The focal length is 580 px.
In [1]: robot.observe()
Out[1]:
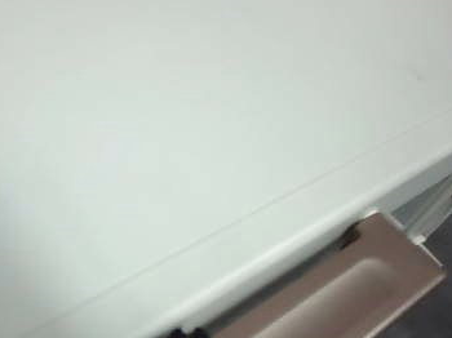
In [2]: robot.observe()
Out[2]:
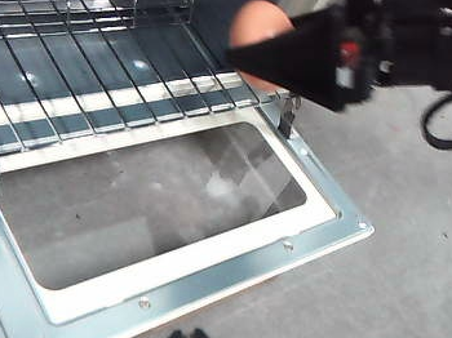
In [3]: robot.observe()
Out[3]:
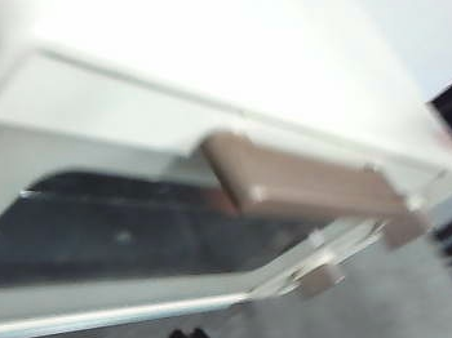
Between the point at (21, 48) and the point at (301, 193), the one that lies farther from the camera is the point at (301, 193).
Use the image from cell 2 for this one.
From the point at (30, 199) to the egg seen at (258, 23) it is 194mm.
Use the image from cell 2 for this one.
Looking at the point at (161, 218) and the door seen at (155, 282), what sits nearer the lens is the door seen at (155, 282).
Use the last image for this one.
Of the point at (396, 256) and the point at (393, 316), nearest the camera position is the point at (393, 316).
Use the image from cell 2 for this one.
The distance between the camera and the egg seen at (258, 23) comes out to 385mm.
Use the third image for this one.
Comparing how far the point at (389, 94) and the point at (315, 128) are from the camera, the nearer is the point at (315, 128).
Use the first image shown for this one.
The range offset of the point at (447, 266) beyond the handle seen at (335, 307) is 300mm.
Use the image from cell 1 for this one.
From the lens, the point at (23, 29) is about 168mm away.
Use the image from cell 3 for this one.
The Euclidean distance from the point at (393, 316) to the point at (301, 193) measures 549mm.
